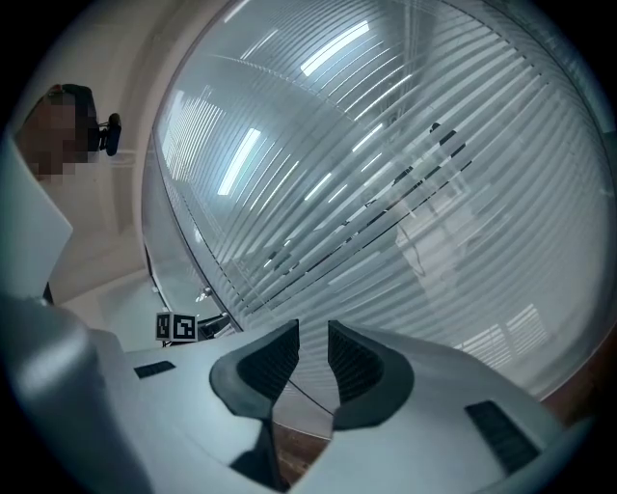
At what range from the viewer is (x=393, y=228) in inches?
7.52

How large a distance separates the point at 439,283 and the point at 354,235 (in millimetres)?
154

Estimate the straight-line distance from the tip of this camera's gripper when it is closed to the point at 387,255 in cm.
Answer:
16.2

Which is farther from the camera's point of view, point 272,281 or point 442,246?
point 272,281

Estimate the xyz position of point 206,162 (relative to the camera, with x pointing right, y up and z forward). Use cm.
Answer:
(-29.3, 24.1, 32.7)

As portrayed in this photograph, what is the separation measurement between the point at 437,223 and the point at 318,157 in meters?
0.20

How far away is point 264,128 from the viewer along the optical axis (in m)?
0.23

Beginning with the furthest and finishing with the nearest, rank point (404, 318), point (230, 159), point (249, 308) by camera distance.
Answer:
point (249, 308)
point (230, 159)
point (404, 318)

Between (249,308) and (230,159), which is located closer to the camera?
(230,159)

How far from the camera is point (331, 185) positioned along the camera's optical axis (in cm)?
21.5

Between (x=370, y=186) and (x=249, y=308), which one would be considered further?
(x=249, y=308)

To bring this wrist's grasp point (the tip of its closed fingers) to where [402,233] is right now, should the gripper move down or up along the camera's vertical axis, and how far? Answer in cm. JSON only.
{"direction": "up", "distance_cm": 7.3}

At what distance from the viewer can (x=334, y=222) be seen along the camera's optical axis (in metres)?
0.23

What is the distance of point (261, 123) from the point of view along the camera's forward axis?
0.767 ft

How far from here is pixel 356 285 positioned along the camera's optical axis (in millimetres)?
236

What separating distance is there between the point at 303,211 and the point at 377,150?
0.15 meters

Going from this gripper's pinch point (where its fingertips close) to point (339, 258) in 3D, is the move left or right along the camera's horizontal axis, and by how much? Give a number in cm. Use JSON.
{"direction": "right", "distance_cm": 5.6}

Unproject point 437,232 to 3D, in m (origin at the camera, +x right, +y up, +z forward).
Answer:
(0.178, 0.021, 0.165)

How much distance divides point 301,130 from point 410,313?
36.1 centimetres

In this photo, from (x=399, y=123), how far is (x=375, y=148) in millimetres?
53

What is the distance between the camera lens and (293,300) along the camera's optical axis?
303 millimetres

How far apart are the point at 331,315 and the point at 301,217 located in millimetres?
196

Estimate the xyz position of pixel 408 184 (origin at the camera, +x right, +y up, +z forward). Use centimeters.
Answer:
(13.5, 8.6, 16.8)

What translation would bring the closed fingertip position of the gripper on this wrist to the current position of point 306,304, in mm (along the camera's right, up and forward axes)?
(-1, -66, 184)

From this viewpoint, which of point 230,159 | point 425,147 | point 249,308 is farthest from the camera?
point 249,308

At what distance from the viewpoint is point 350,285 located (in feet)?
0.79

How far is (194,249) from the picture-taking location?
0.44 meters
